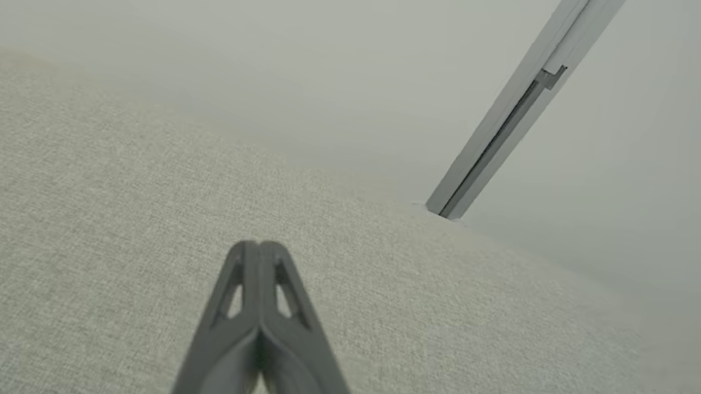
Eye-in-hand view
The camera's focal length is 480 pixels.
Prompt: For this image, determine the depth of the spot at pixel 438,30.
Response: roughly 68 centimeters

Prompt: For this image, determine the depth of the spot at pixel 138,326.
Response: roughly 20 centimeters

Prompt: For this image, determine the depth of the spot at pixel 453,351.
Response: roughly 29 centimeters

